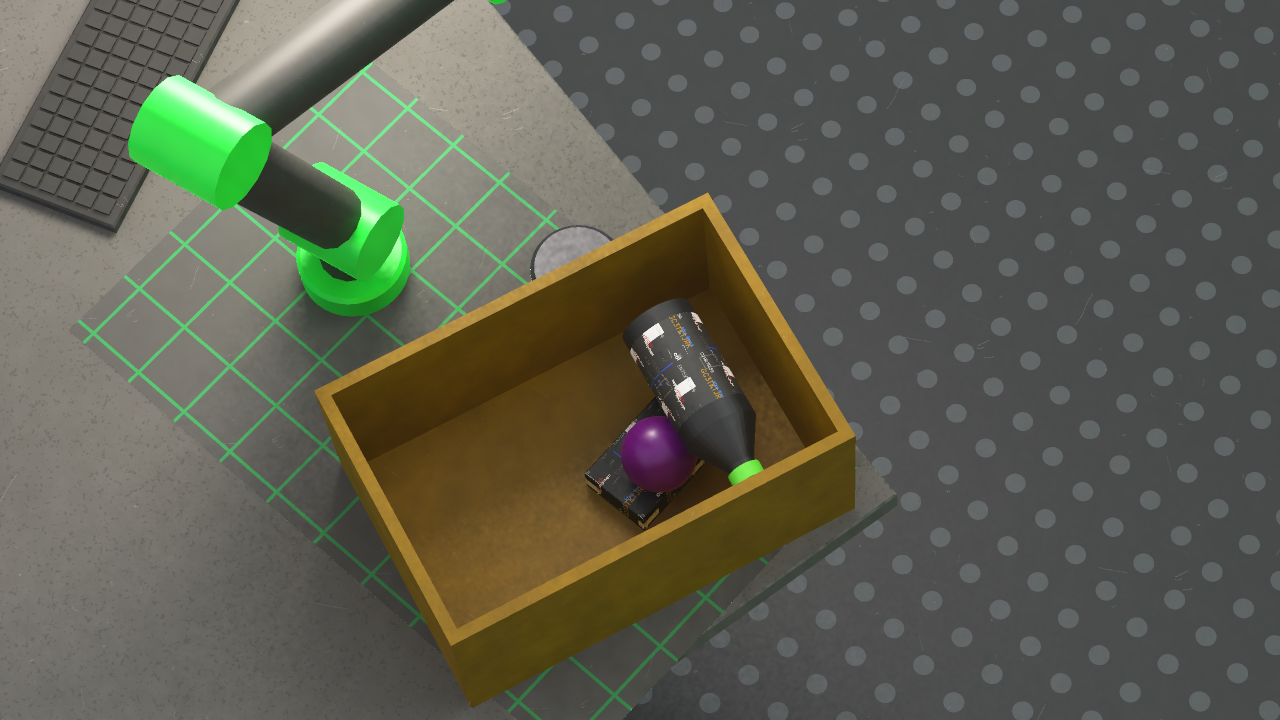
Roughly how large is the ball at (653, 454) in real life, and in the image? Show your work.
Actual size ≈ 6.5 cm
Edges: (633, 426), (677, 487)
Size in the image = √((677 − 633)² + (487 − 426)²) = 75 px
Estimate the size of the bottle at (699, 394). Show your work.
Actual size ≈ 17.0 cm
Edges: (649, 309), (748, 477)
Size in the image = √((748 − 649)² + (477 − 309)²) = 195 px
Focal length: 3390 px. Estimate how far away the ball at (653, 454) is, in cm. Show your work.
Depth = focal length × actual size / size in the image = 3390 × 6.5 / 75 = 293.8 cm
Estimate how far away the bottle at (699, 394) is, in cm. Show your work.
Depth = focal length × actual size / size in the image = 3390 × 17.0 / 195 = 295.5 cm
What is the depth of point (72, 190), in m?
3.133
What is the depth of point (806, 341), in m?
3.935
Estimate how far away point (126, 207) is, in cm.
313.1
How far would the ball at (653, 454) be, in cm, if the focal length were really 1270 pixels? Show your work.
Depth = focal length × actual size / size in the image = 1270 × 6.5 / 75 = 110.1 cm
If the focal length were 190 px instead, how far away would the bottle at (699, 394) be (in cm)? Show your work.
Depth = focal length × actual size / size in the image = 190 × 17.0 / 195 = 16.6 cm
